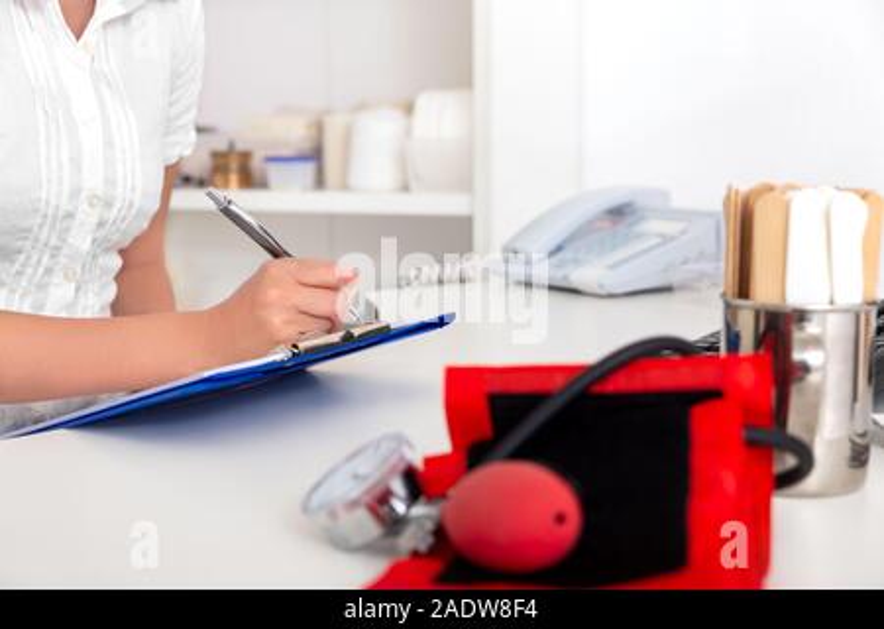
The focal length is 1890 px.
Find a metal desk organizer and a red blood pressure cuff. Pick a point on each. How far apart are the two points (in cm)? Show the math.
Metal desk organizer: at (816, 382), depth ≈ 89.4 cm
Red blood pressure cuff: at (625, 470), depth ≈ 80.3 cm
Difference across the image ≈ 10.5 cm
Depth difference = 89.4 - 80.3 = 9.1 cm
Straight-line distance = sqrt(difference across the image^2 + depth difference^2) = sqrt(10.5^2 + 9.1^2) = 13.9 cm
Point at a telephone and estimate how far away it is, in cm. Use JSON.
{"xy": [615, 244], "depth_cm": 165.9}
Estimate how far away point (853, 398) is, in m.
0.904
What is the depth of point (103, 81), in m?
1.399
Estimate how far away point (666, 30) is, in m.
1.905
